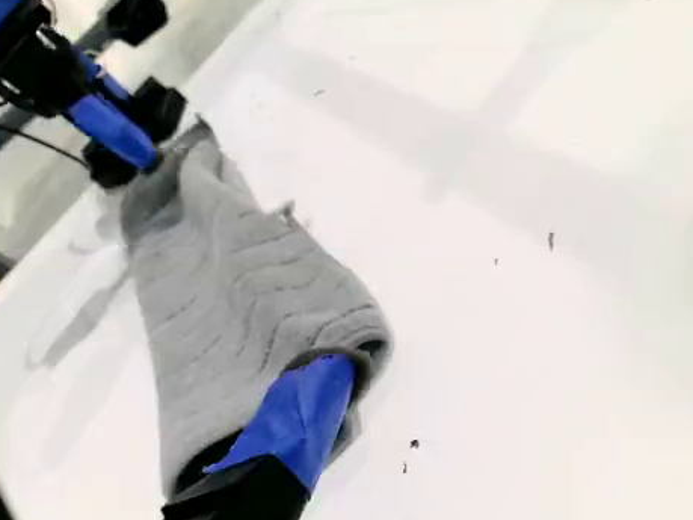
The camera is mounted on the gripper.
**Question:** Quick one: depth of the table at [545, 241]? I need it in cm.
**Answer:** Approx. 24.0 cm.

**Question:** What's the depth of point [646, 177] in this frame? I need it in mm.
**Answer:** Approx. 226 mm.

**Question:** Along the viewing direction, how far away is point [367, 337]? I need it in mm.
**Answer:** Approx. 271 mm.

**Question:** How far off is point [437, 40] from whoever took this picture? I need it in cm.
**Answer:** Approx. 37.5 cm.

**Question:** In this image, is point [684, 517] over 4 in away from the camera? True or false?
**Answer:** True.

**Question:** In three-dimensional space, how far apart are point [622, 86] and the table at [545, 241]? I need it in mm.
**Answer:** Approx. 71 mm.

